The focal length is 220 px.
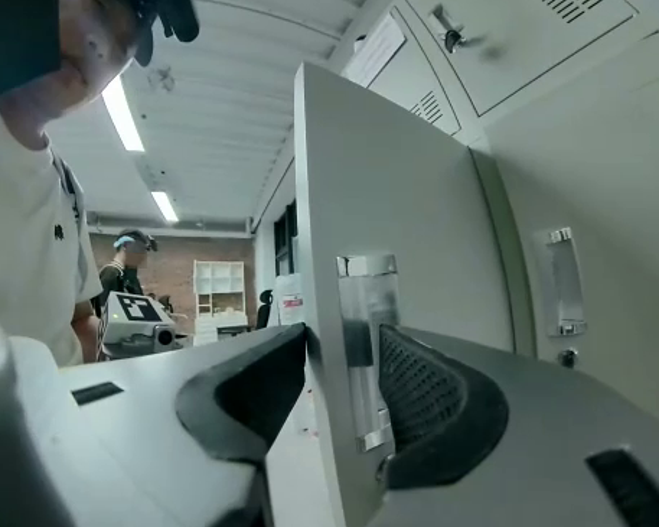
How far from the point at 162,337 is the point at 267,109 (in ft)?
7.331

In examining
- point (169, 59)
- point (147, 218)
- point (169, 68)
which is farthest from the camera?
point (147, 218)

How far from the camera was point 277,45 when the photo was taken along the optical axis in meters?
1.113

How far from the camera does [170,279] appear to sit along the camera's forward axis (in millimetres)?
4259

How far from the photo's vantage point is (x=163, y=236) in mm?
4257

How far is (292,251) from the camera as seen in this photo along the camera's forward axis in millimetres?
3582

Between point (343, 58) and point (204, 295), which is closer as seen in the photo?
point (343, 58)

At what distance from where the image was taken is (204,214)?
13.732 feet

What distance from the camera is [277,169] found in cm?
279.0

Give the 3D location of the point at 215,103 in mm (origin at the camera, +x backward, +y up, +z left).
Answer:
(-1582, 1442, 1101)

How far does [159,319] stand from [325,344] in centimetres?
27.5

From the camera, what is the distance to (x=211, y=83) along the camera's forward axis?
1348 mm

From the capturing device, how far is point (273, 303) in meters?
3.388

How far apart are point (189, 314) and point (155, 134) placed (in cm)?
365.8

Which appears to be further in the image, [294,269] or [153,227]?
[153,227]

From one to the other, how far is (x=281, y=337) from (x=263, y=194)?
393.4 centimetres

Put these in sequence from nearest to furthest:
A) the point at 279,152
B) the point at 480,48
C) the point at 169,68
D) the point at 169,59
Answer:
the point at 480,48, the point at 169,68, the point at 169,59, the point at 279,152

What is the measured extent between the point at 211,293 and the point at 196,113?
377.4cm

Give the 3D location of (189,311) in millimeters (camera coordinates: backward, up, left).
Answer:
(-4320, -1091, 2965)

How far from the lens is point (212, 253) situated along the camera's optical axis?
4655 mm

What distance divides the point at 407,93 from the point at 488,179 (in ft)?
0.814

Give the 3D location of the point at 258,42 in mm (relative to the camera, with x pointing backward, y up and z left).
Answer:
(-1064, 1560, 552)

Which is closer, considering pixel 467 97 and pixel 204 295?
pixel 467 97
